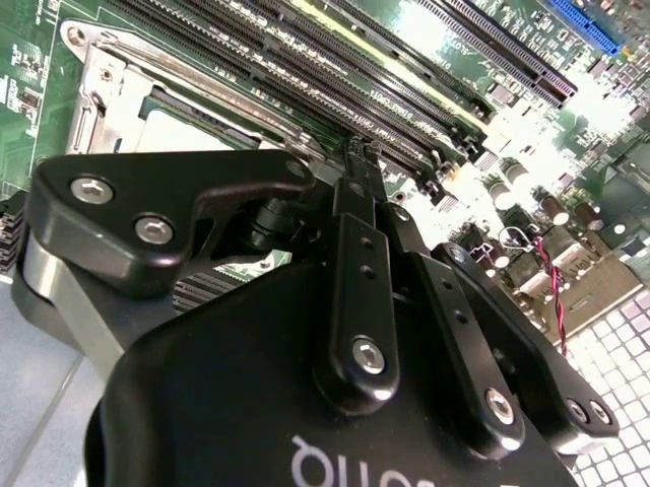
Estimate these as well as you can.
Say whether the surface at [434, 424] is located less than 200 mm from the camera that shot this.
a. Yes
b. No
a.

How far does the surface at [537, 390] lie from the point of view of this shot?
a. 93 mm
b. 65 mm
a.

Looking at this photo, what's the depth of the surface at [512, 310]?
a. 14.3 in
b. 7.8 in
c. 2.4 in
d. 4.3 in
d.

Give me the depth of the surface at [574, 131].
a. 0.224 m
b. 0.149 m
b.

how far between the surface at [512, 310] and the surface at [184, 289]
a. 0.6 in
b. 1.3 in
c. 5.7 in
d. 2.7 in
c.

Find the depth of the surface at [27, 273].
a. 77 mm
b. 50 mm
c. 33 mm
a.

